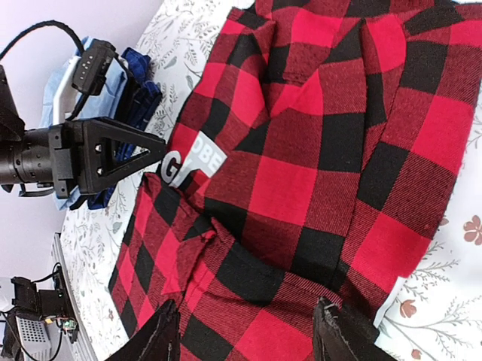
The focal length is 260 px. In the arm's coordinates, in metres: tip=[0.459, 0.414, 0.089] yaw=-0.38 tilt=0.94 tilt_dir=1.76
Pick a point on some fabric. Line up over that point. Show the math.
Fabric: at (147, 97)
Where the gripper would land: (302, 292)
Error right in the image ≈ -0.199 m
Error up in the image ≈ 0.225 m
Image right, in the arm's axes = (cos(yaw), sin(yaw)) = (cos(-0.38), sin(-0.38)) = (0.929, -0.371)
Image up, in the arm's axes = (-sin(yaw), cos(yaw)) = (0.371, 0.929)
Move = error right × image right + error up × image up = -0.199 × (0.929, -0.371) + 0.225 × (0.371, 0.929) = (-0.101, 0.283) m
Goal = tip + move = (0.459, 0.414) + (-0.101, 0.283) = (0.358, 0.697) m
Distance to move = √((-0.101)² + 0.283²) = 0.300 m
Lined up before the move (within 0.02 m)? 0.300 ≥ 0.02, so no
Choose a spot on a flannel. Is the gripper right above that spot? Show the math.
Flannel: at (325, 118)
Where the gripper would land: (302, 292)
Error right in the image ≈ 0.021 m
Error up in the image ≈ 0.109 m
Image right, in the arm's axes = (cos(yaw), sin(yaw)) = (cos(-0.38), sin(-0.38)) = (0.929, -0.371)
Image up, in the arm's axes = (-sin(yaw), cos(yaw)) = (0.371, 0.929)
Move = error right × image right + error up × image up = 0.021 × (0.929, -0.371) + 0.109 × (0.371, 0.929) = (0.060, 0.093) m
Goal = tip + move = (0.459, 0.414) + (0.060, 0.093) = (0.519, 0.507) m
Distance to move = √(0.060² + 0.093²) = 0.111 m
Lined up (within 0.02 m)? 0.111 ≥ 0.02, so no
